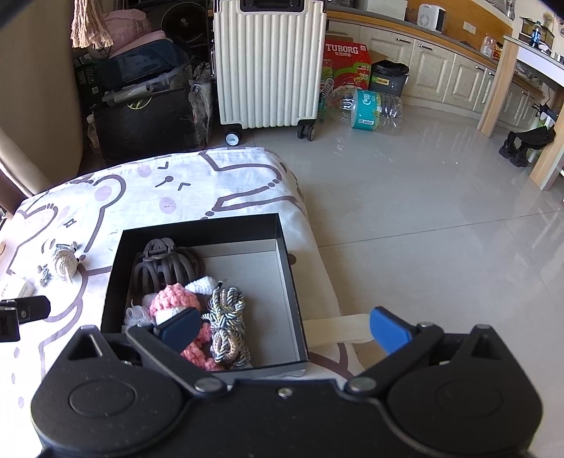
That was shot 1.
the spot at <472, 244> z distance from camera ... 62 cm
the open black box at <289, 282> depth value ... 26 cm
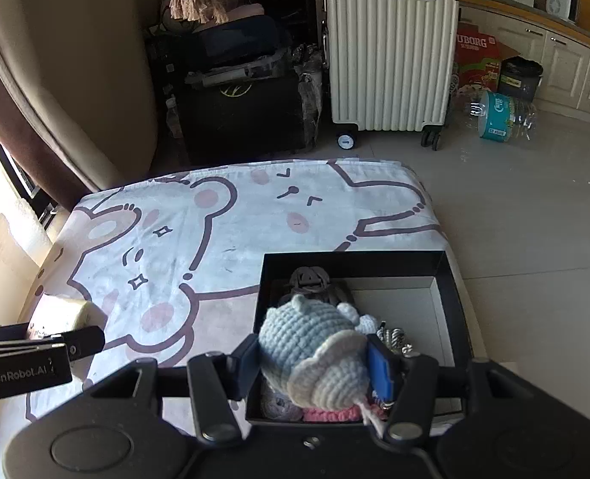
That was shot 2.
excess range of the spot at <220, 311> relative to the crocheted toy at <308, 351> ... 26 cm
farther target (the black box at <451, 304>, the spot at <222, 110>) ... the spot at <222, 110>
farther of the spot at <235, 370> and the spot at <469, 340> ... the spot at <469, 340>
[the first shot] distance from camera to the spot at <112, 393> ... 4 cm
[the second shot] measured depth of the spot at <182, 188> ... 55 cm
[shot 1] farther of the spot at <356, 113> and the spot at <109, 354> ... the spot at <356, 113>
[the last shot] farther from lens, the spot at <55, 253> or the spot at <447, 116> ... the spot at <447, 116>
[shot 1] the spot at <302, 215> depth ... 43 cm
